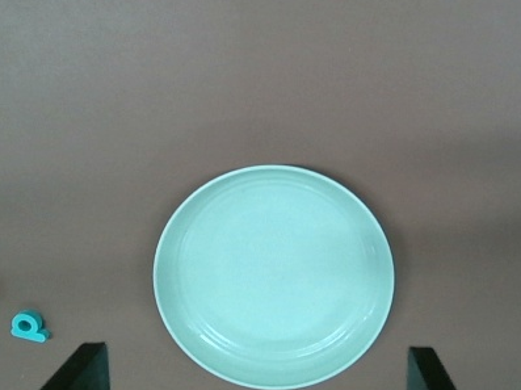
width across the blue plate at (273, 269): 197 millimetres
